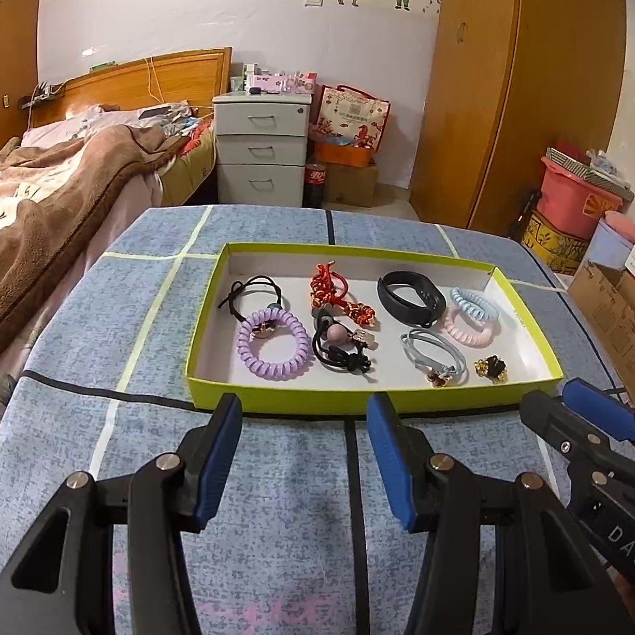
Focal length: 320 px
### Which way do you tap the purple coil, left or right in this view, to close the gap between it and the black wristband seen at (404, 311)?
right

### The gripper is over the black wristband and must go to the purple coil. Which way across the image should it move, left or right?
left

